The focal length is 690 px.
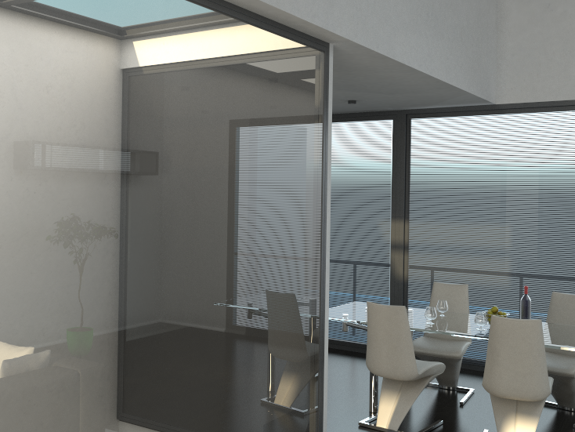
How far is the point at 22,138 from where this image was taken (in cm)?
238

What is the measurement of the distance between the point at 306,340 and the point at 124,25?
2.21m

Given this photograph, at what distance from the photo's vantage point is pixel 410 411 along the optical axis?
19.1ft

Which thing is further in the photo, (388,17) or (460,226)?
(460,226)

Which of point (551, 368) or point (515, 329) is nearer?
point (515, 329)

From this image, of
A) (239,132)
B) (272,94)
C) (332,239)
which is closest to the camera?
(239,132)

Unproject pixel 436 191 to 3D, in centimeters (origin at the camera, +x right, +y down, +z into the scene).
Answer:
(157, -26, 744)

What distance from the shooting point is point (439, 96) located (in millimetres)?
6608

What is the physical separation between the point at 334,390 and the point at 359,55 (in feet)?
10.2

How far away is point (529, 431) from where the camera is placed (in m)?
4.88

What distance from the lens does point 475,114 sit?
7.24 m

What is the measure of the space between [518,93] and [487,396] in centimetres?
293

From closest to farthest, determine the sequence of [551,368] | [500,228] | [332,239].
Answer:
[551,368] → [500,228] → [332,239]

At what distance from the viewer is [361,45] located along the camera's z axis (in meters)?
4.37

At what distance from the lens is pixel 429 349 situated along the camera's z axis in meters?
6.09

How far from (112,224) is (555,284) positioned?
5.29 meters

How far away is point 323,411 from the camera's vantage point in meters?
4.40

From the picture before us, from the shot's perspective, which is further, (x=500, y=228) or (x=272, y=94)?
(x=500, y=228)

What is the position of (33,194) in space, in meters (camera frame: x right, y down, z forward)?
(-0.91, -0.08, 2.43)

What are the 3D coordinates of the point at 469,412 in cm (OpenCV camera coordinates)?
(148, 160, 582)

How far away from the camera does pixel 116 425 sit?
9.31 feet

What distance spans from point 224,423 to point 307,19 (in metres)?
2.17

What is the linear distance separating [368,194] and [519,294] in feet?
6.22
